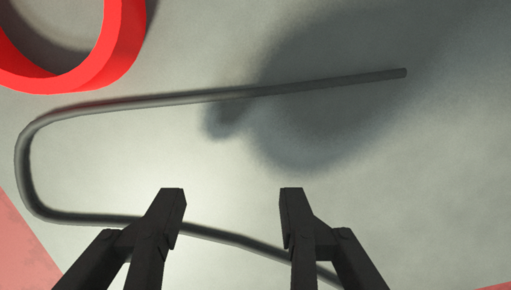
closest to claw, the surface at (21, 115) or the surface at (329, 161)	The surface at (329, 161).
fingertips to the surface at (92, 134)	10.2 cm.
